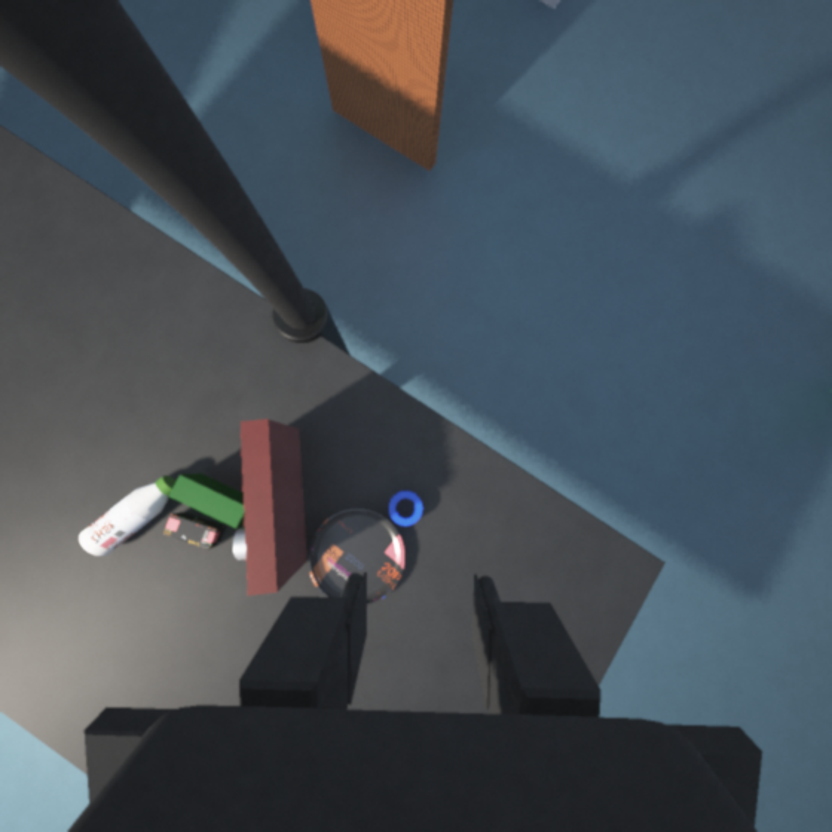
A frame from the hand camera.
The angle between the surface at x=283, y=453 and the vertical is 0 deg.
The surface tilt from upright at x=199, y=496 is 90 deg.
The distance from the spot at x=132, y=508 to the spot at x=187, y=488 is 0.09 meters.
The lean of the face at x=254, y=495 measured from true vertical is 90 deg.
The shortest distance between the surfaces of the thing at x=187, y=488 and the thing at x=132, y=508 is 0.01 meters.
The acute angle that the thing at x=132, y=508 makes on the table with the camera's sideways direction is 41 deg.
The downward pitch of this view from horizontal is 83 deg.
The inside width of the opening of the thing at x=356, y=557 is 0.14 meters.
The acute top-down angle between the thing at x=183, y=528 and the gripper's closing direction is 17 deg.
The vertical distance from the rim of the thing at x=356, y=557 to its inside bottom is 0.01 meters.
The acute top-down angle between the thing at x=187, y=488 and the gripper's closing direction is 24 deg.
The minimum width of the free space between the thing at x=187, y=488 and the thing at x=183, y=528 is 0.02 meters.
